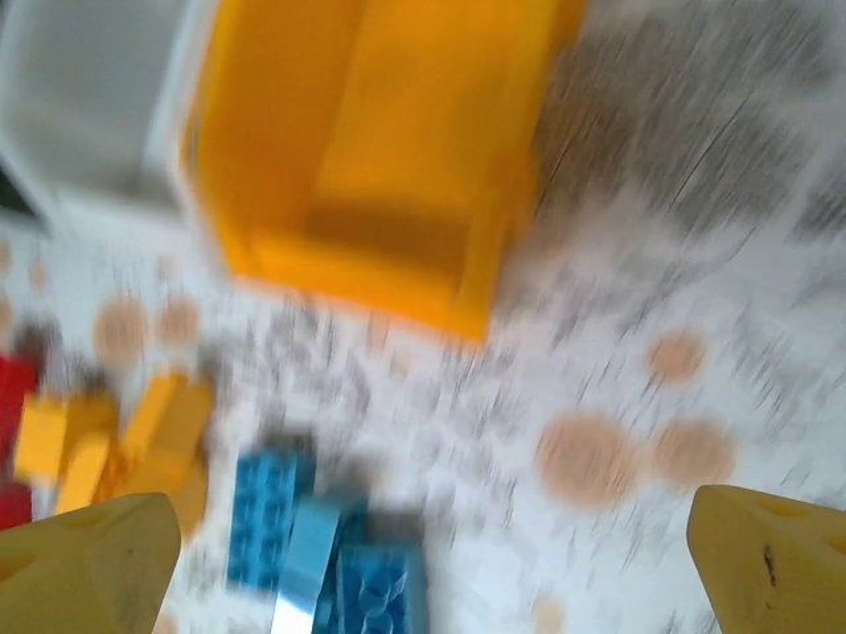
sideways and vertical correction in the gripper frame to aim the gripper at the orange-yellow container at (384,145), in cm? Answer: Left: 2.0 centimeters / up: 4.1 centimeters
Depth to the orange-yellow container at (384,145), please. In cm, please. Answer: 24.9 centimeters
